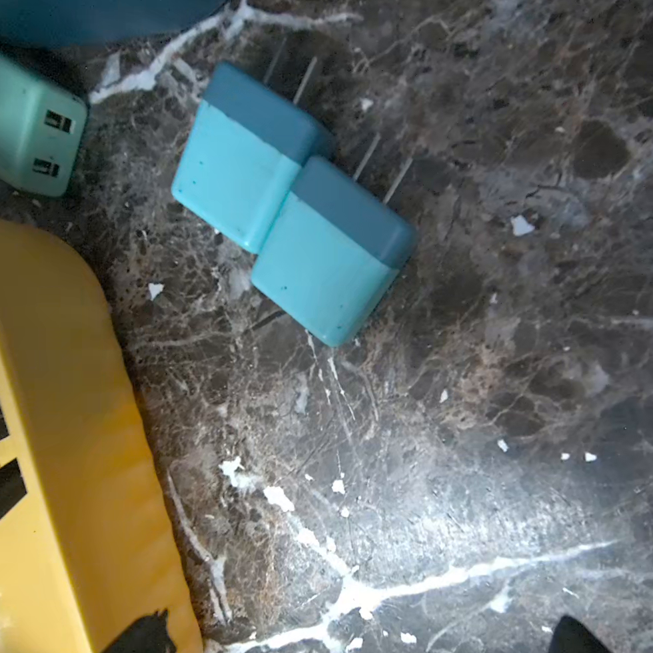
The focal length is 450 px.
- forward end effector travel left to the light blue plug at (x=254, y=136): 10.0 centimetres
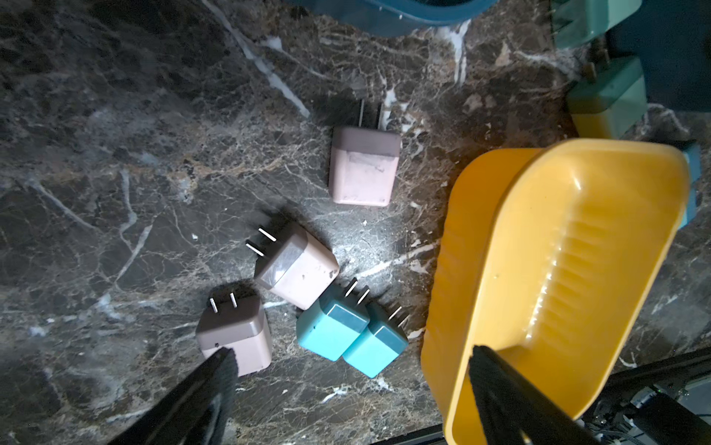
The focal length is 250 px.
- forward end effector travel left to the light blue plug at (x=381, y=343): 7.3 centimetres
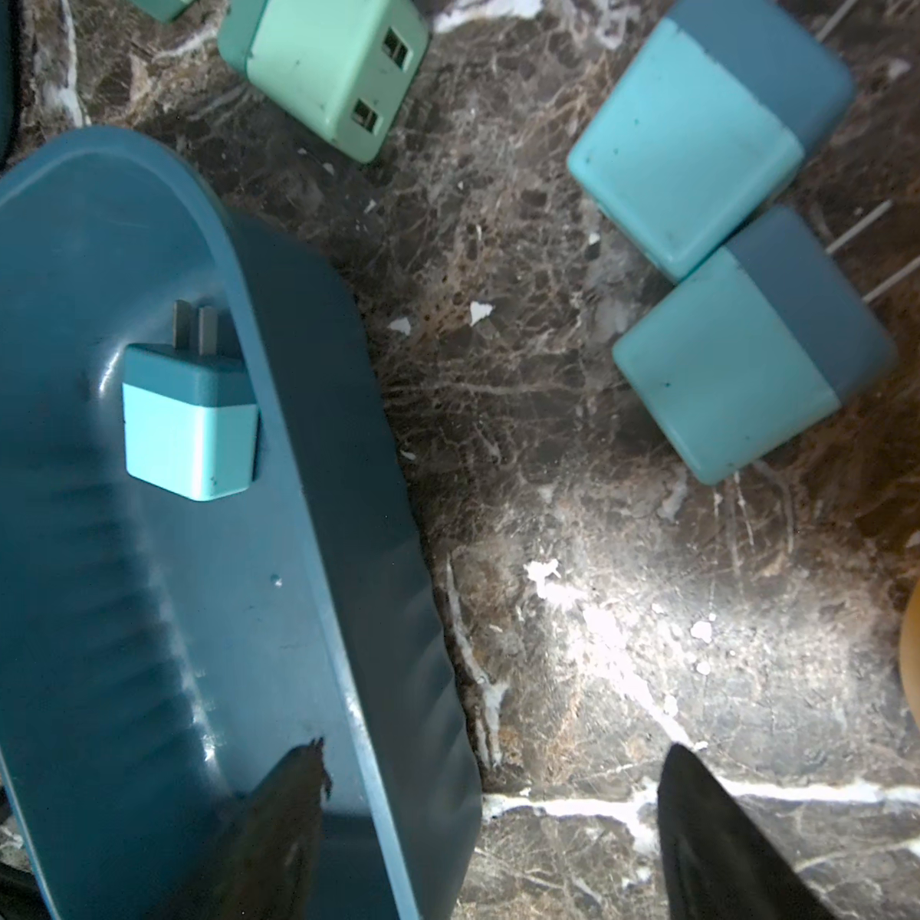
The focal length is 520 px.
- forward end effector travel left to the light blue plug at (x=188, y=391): 9.6 centimetres
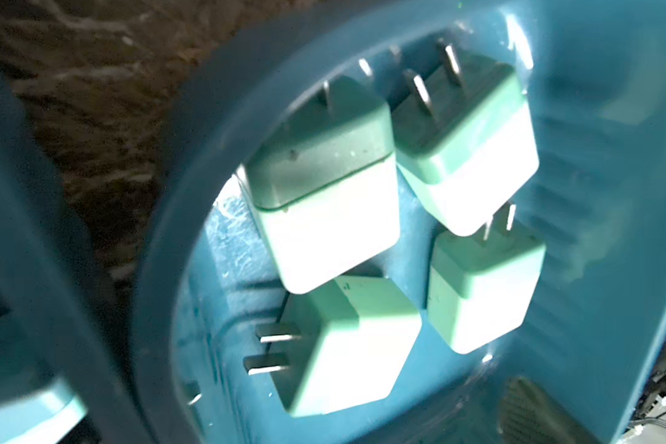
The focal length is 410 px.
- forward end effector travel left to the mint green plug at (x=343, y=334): 3.3 centimetres
